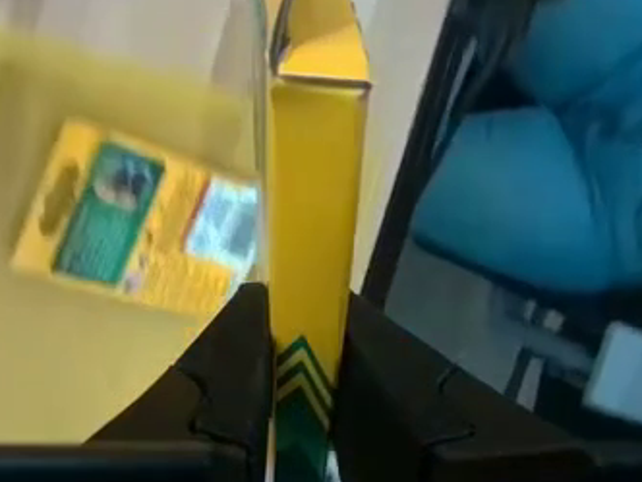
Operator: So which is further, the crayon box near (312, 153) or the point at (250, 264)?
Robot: point at (250, 264)
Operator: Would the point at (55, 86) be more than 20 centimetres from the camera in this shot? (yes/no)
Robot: Yes
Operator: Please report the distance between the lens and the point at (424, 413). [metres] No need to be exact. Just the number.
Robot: 0.07
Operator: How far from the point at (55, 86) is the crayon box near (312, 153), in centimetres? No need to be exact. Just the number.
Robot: 22
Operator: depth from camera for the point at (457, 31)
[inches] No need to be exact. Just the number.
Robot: 15
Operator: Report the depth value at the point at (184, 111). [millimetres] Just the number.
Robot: 294
